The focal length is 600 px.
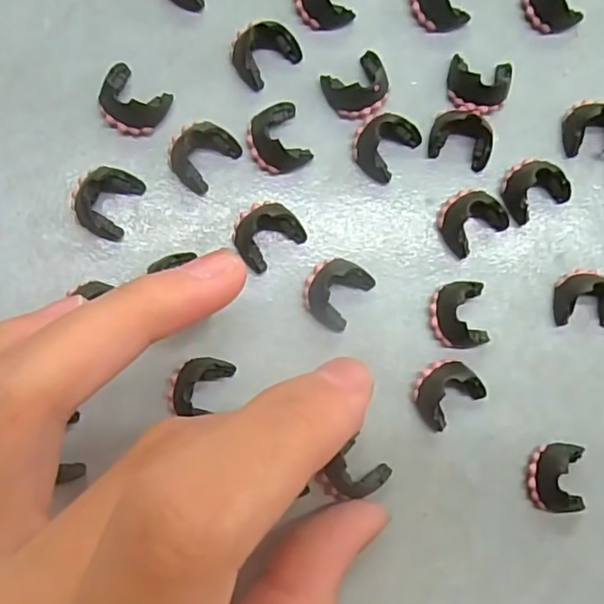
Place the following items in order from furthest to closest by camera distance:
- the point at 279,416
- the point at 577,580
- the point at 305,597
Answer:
1. the point at 577,580
2. the point at 305,597
3. the point at 279,416

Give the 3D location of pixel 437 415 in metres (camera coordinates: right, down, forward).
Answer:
(0.032, 0.027, 0.142)

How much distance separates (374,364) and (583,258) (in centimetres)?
6.0

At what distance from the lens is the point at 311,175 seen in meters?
0.15

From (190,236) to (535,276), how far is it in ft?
0.28

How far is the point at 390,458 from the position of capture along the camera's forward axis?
0.14 metres

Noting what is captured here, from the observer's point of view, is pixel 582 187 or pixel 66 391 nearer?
pixel 66 391

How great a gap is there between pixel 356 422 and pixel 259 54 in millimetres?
98

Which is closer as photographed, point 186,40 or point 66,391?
point 66,391

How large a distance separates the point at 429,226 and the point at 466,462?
0.06m

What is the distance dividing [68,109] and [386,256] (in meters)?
0.08

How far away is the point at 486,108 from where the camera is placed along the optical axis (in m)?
0.15

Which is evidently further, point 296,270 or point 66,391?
point 296,270

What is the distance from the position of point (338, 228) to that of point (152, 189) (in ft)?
0.15

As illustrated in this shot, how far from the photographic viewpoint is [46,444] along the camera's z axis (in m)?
0.10

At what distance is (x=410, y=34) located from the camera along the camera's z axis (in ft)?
0.50

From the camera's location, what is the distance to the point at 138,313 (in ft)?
0.34

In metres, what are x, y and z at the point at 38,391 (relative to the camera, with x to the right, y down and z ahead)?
(-0.041, 0.014, 0.093)

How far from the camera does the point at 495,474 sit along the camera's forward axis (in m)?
0.14

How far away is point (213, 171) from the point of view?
14.5 cm

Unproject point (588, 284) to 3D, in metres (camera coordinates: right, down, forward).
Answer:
(0.068, -0.004, 0.144)

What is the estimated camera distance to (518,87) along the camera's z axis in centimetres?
15.5

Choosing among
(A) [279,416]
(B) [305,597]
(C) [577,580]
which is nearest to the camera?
(A) [279,416]
